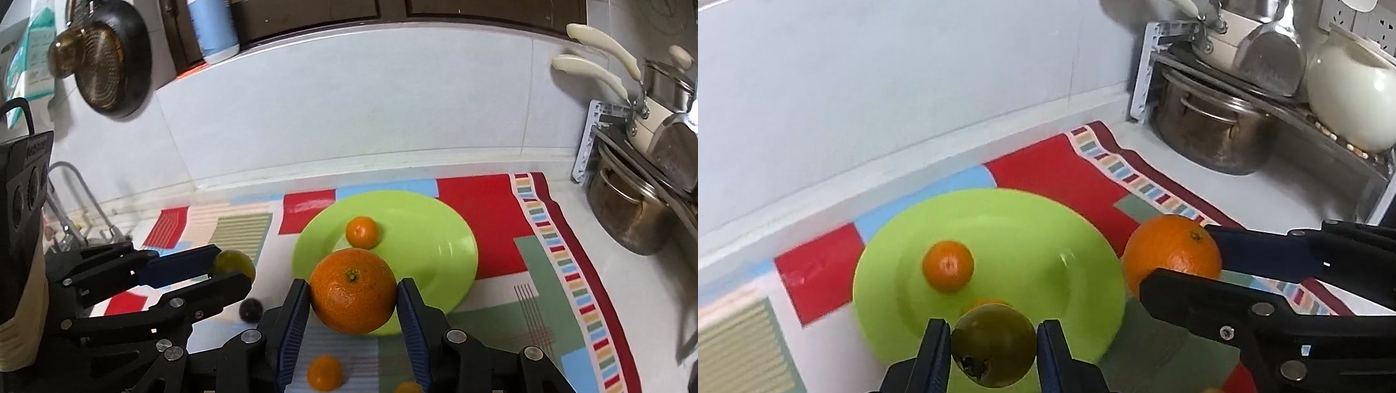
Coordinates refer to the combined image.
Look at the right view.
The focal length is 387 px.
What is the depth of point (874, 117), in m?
0.330
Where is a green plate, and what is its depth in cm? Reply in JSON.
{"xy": [1080, 272], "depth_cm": 32.0}
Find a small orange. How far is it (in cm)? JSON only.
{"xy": [947, 266], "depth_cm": 29.2}
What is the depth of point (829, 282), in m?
0.314
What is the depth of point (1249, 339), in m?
0.086
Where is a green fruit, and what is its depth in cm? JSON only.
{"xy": [995, 344], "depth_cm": 11.4}
